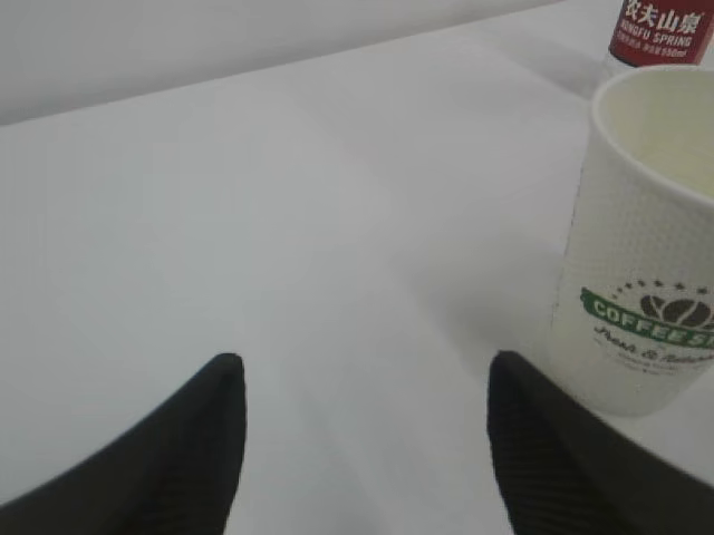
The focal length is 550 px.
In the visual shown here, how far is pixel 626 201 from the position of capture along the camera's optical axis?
163 mm

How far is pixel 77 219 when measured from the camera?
1.025 ft

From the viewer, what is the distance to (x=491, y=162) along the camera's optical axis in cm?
36.6

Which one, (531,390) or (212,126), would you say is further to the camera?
(212,126)

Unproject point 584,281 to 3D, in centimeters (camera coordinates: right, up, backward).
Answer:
(8.1, -1.1, -19.7)

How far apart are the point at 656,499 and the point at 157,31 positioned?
44.0 cm

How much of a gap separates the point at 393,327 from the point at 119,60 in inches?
12.05

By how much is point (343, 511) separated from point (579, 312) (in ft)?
0.37

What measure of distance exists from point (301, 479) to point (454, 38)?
0.43m

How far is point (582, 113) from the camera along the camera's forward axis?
1.365 feet

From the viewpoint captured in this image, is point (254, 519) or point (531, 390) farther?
point (254, 519)

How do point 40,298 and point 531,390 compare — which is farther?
point 40,298

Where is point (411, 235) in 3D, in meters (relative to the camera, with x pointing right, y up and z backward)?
(0.031, 0.008, -0.309)

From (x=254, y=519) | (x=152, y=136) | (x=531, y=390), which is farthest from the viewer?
(x=152, y=136)

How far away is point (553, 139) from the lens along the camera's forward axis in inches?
15.25

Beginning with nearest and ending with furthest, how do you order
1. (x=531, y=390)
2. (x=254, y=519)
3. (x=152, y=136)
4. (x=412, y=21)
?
(x=531, y=390)
(x=254, y=519)
(x=152, y=136)
(x=412, y=21)

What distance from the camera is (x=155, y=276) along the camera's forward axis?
0.28 metres

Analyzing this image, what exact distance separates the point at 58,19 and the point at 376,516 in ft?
1.23

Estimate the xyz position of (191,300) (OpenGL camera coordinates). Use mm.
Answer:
(-81, -25, -270)

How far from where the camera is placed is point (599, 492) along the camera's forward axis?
0.07 m

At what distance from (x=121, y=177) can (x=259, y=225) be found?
10.0cm

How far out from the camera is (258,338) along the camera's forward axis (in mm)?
254

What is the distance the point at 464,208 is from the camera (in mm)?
328
